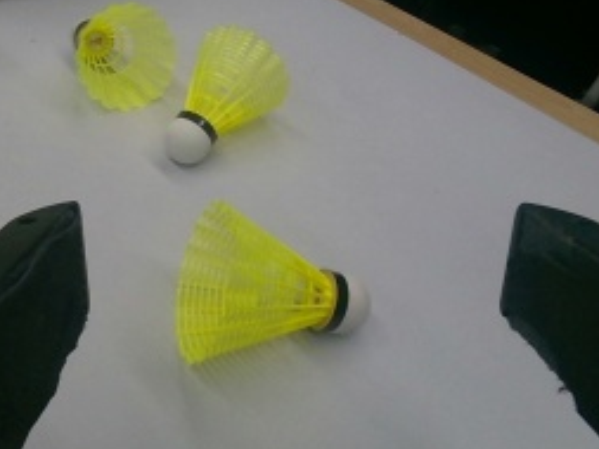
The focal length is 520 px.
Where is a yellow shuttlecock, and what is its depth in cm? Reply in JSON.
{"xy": [124, 41], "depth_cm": 31.5}
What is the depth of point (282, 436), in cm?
19.6
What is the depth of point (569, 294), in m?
0.079
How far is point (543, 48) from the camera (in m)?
1.566
